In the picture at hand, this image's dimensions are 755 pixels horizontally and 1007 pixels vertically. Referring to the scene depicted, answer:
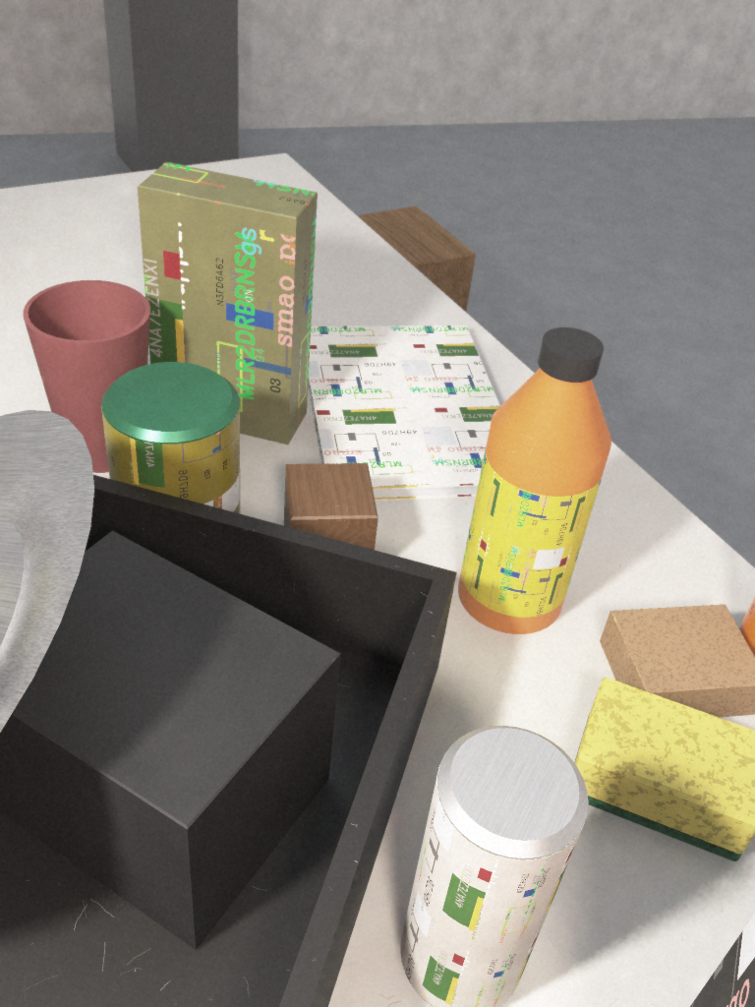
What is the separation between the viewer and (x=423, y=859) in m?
0.371

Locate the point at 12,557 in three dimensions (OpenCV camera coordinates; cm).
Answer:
(-14.8, 2.2, 40.1)

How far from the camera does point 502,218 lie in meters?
2.648

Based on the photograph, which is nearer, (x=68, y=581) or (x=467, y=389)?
(x=68, y=581)

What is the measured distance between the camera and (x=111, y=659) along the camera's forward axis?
41.1 centimetres

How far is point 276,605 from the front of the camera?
1.784ft

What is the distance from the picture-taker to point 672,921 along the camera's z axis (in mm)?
451

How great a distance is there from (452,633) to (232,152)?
2394 mm

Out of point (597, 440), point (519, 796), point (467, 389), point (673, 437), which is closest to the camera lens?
point (519, 796)

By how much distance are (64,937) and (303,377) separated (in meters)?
0.390

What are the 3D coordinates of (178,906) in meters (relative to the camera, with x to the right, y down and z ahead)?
(-0.081, 0.164, 0.402)

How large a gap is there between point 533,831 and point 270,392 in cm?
40.4

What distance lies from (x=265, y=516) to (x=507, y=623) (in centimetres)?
17.1

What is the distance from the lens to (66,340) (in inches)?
22.64

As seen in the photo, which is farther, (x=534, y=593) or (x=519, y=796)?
(x=534, y=593)

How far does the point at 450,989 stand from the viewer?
0.394 meters

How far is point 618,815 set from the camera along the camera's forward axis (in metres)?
0.489

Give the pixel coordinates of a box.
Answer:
(168, 737)
